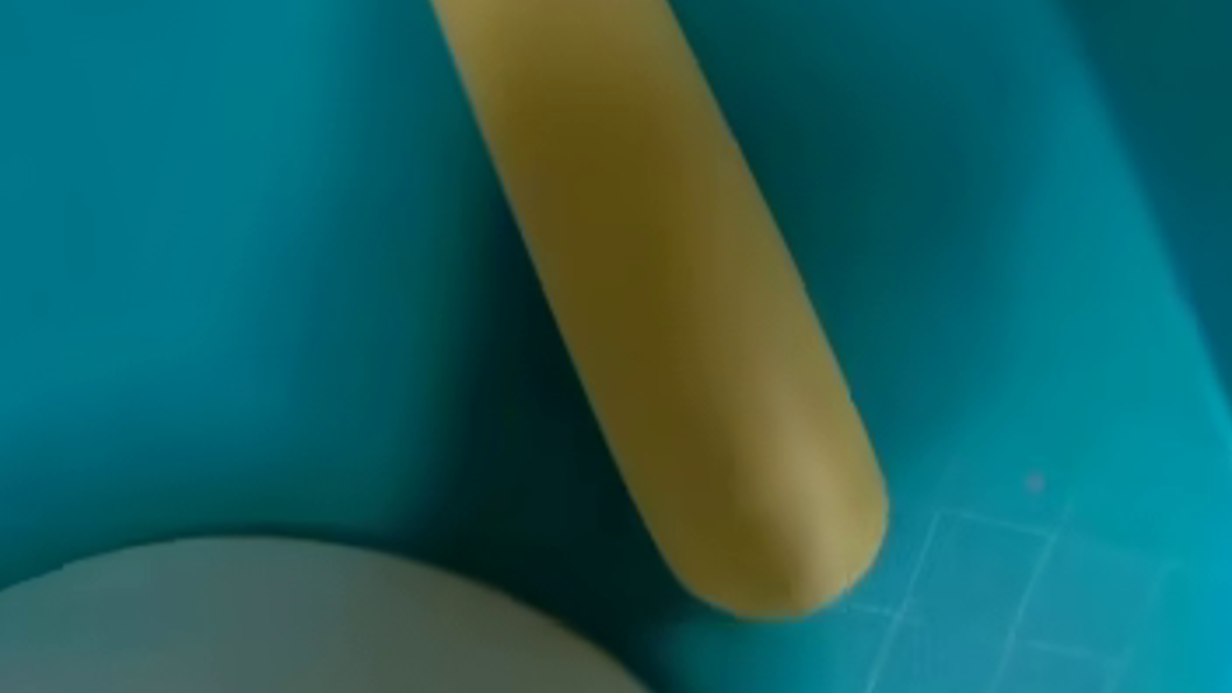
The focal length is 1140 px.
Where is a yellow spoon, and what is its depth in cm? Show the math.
Location: (652, 239)
Endpoints: (534, 250), (743, 161)
Apparent size = √((743 - 534)² + (250 - 161)²) = 227 px
Actual size ≈ 1.9 cm
Distance = focal length · actual size / apparent size = 1140 · 1.9 / 227 = 9.5 cm
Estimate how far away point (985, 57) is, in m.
0.10
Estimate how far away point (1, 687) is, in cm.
8.2
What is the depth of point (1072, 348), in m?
0.10
